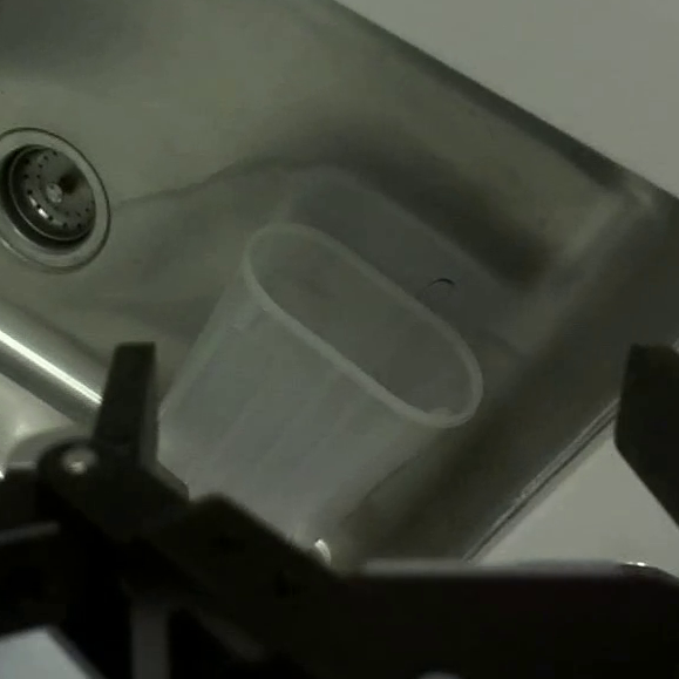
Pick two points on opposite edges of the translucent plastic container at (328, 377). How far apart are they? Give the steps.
Physical size ≈ 15.7 cm
Edges: (202, 333), (419, 450)
Size in pixels = √((419 − 202)² + (450 − 333)²) = 247 px
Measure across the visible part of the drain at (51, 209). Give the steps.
Physical size ≈ 11.2 cm
Edges: (3, 135), (85, 261)
Size in pixels = √((85 − 3)² + (261 − 135)²) = 150 px
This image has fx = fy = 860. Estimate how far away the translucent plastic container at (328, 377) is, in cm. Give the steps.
Depth = focal length × physical size ÷ size in pixels = 860 × 15.7 ÷ 247 = 54.7 cm
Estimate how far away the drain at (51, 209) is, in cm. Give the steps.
Depth = focal length × physical size ÷ size in pixels = 860 × 11.2 ÷ 150 = 64.2 cm
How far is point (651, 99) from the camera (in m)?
0.315
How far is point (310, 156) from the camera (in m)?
0.545
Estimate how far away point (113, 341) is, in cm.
69.7
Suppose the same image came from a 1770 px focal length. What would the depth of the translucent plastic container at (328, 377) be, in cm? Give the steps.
Depth = focal length × physical size ÷ size in pixels = 1770 × 15.7 ÷ 247 = 112.5 cm
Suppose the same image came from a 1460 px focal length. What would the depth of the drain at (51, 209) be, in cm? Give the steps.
Depth = focal length × physical size ÷ size in pixels = 1460 × 11.2 ÷ 150 = 109.0 cm
